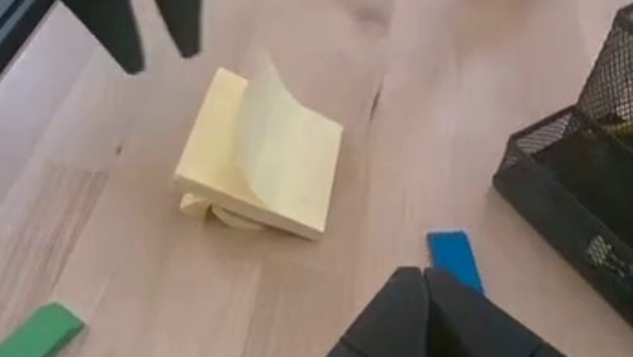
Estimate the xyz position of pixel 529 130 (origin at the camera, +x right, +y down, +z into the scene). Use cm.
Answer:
(11.5, -2.6, 31.3)

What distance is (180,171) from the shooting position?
28.8 cm

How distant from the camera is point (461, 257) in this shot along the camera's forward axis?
0.976 feet

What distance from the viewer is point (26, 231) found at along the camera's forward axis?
0.315 m

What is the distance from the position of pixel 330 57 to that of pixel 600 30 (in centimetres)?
20.8

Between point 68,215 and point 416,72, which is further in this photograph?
point 416,72

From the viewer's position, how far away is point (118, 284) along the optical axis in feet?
0.967

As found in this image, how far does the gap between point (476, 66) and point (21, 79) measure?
0.294 m

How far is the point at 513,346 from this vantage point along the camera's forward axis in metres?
0.071

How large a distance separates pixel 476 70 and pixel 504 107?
0.122ft

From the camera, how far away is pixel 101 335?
0.911 feet

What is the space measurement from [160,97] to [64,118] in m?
0.055

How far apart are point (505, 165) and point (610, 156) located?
2.36 inches

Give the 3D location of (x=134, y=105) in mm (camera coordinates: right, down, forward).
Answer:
(-109, -44, 375)

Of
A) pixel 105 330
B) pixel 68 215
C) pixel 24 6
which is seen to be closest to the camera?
pixel 105 330

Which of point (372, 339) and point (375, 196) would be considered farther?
point (375, 196)

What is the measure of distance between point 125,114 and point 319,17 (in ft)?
0.506

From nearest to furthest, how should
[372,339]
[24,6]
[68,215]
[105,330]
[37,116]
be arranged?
[372,339], [105,330], [68,215], [37,116], [24,6]

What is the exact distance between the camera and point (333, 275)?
297mm

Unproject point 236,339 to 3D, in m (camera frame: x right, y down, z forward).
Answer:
(-0.036, 0.074, 0.276)

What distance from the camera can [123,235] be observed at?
31.3 centimetres

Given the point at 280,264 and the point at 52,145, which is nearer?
the point at 280,264

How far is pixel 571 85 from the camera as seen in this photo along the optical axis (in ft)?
1.288
